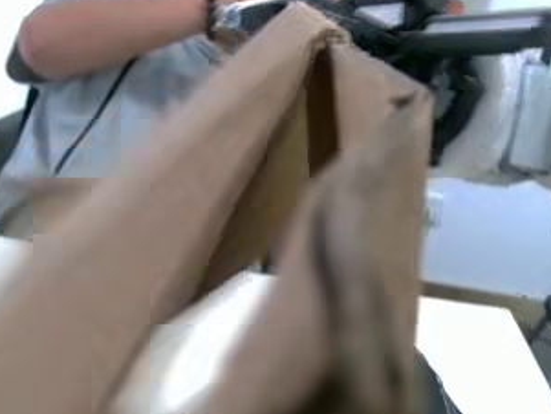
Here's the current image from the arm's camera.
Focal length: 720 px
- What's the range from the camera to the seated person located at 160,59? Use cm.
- The camera is 99.4 cm from the seated person located at 160,59.
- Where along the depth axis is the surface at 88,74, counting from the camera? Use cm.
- Somewhere near 99.2 cm.
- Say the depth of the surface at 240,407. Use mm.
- 55 mm, roughly.
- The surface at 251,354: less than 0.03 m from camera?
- no
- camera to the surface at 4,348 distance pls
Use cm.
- Around 5.5 cm.
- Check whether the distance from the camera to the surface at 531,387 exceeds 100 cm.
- no
